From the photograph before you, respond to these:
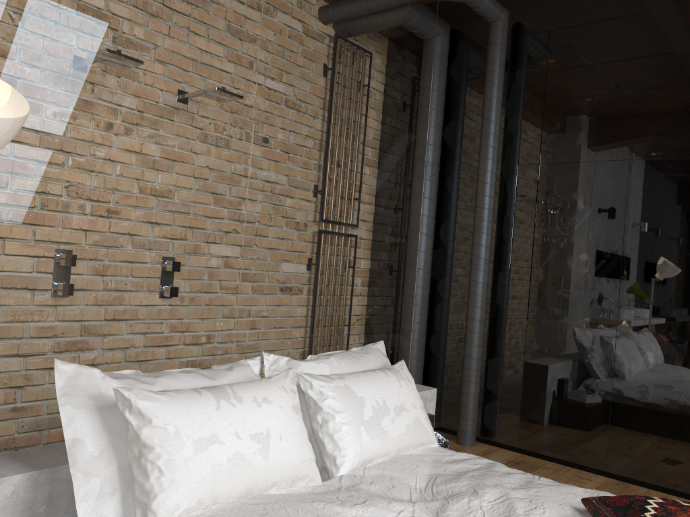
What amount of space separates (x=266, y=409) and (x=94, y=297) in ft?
2.40

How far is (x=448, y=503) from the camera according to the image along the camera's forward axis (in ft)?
6.67

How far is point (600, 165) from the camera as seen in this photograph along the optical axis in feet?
12.8

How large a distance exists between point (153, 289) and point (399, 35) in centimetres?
209

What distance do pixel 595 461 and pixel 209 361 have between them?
8.77ft

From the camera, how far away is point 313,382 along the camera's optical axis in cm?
235

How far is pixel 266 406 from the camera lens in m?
2.02

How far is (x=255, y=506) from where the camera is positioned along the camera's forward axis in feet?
5.86

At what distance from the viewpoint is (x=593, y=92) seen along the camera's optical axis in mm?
3968

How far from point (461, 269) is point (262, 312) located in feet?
7.17

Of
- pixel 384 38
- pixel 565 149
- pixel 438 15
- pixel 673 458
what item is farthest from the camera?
pixel 438 15

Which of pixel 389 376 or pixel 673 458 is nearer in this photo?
pixel 389 376

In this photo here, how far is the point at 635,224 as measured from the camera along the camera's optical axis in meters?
3.76

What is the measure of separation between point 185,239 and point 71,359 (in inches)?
24.3

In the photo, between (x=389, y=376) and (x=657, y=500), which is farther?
(x=389, y=376)

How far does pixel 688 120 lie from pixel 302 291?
258 cm

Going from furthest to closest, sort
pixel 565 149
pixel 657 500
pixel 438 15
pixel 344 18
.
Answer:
1. pixel 438 15
2. pixel 565 149
3. pixel 344 18
4. pixel 657 500

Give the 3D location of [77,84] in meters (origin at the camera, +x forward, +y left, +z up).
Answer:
(2.02, 0.91, 0.59)

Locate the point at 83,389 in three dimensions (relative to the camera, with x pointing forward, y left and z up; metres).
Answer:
(1.82, 0.79, -0.40)

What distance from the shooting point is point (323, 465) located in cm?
240

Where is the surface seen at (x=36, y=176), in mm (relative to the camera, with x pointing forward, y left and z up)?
(1937, 1002, 265)

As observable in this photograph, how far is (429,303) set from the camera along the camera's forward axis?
15.3ft

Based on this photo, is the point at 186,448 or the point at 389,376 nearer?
the point at 186,448
